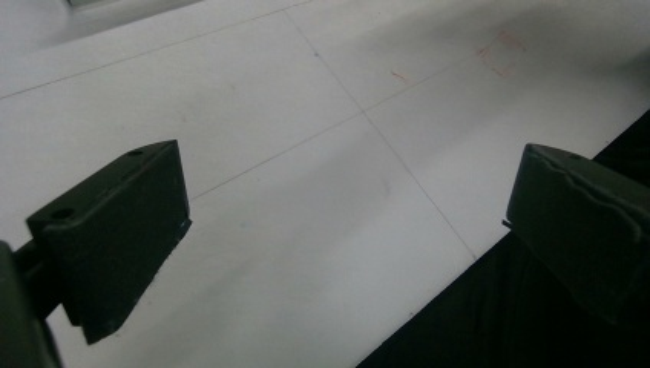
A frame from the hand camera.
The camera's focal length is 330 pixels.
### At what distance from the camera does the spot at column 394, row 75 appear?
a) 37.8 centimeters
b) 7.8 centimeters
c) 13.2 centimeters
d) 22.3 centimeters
d) 22.3 centimeters

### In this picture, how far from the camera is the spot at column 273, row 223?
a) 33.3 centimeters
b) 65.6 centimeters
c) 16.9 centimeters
c) 16.9 centimeters

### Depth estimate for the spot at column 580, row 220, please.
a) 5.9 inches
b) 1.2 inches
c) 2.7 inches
c) 2.7 inches

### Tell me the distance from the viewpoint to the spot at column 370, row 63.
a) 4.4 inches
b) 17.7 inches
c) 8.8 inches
c) 8.8 inches

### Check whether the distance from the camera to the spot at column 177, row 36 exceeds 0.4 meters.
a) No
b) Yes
a) No

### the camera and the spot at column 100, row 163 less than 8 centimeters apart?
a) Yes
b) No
b) No

